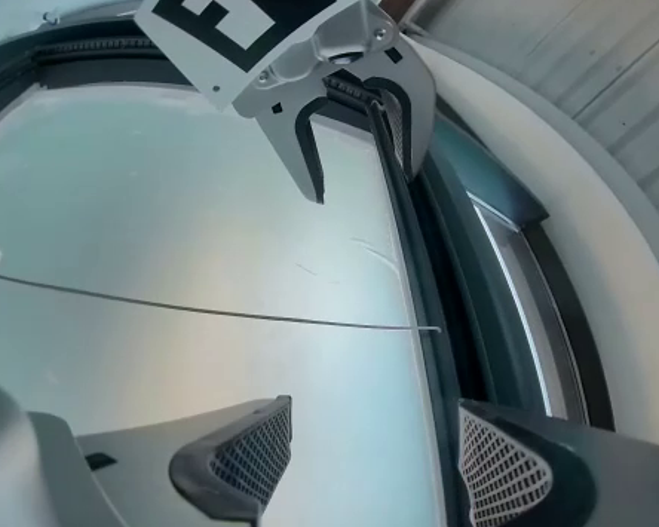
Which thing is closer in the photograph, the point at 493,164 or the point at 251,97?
the point at 251,97

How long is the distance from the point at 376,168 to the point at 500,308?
0.32 m

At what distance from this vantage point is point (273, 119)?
0.427 feet

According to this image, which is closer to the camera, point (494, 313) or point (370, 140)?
point (494, 313)

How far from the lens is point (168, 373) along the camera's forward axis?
135 millimetres

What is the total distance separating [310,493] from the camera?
117mm

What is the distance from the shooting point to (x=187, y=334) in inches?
6.06

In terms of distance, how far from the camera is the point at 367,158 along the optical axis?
38.8 centimetres

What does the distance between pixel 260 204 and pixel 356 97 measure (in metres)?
0.29

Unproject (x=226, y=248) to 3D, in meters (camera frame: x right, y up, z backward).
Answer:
(-0.094, 0.015, -0.203)

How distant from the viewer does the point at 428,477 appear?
0.14m

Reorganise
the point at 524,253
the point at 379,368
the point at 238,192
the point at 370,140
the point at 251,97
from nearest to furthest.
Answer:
the point at 251,97 → the point at 379,368 → the point at 238,192 → the point at 370,140 → the point at 524,253

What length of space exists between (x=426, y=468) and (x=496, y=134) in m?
1.37

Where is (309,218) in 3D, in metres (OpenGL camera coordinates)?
(-0.023, 0.051, -0.259)

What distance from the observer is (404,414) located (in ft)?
0.57

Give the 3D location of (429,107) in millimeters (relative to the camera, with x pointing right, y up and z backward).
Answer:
(65, 111, -132)

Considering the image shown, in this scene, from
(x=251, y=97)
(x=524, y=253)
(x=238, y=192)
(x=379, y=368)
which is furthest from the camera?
(x=524, y=253)

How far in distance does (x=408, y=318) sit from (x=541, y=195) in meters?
0.90

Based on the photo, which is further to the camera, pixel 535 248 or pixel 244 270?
pixel 535 248

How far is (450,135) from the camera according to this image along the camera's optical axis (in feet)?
1.43

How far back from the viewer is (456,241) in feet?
0.55

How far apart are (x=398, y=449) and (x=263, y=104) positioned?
28.2 centimetres

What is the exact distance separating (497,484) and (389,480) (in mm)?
140
